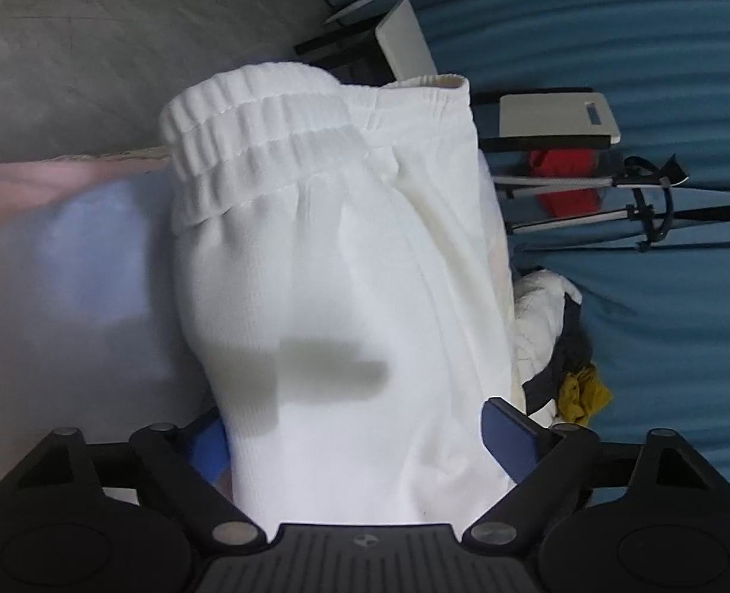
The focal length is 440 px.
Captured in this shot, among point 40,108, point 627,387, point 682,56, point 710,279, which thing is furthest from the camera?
point 627,387

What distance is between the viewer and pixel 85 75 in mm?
729

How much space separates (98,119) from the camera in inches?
30.33

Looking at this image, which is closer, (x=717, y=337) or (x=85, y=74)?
(x=85, y=74)

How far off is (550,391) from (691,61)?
4.491 ft

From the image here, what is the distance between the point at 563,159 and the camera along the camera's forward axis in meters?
1.417

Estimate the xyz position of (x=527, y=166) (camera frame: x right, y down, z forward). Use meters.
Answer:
(0.611, -0.491, 1.555)

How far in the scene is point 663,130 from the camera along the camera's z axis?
1312mm

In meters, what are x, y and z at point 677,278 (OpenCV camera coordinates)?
(1.237, -0.075, 1.450)

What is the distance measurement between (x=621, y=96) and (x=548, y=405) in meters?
1.172

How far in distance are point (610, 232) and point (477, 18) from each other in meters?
0.998

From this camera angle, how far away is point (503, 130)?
1.209 metres

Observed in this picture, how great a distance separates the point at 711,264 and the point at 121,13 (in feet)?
6.920

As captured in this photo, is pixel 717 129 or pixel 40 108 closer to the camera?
pixel 40 108

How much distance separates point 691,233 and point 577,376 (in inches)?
28.96

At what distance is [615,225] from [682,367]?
71.2 centimetres

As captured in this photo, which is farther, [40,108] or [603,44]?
[603,44]

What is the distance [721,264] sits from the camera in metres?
1.341

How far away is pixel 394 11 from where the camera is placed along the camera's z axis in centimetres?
110.1

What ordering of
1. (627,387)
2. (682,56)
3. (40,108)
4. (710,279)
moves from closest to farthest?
(40,108) < (682,56) < (710,279) < (627,387)

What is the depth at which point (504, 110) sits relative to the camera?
129.7 cm

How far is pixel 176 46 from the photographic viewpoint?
0.954 meters

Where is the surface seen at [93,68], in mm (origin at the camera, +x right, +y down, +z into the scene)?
(-595, -499, 746)
